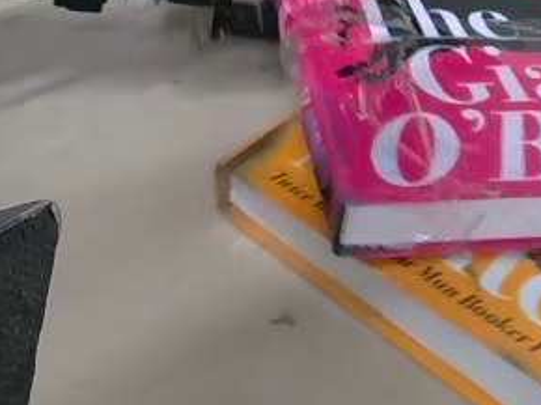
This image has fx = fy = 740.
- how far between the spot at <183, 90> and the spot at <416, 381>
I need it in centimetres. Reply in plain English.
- 17.4 cm
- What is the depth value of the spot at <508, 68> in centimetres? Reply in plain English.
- 28.6 cm, roughly.
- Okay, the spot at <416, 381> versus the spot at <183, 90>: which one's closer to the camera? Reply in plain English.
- The nearer one is the spot at <416, 381>.
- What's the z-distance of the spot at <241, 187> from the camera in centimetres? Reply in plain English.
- Around 28.2 cm.
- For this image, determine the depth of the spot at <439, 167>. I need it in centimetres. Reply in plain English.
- Depth: 24.6 cm.
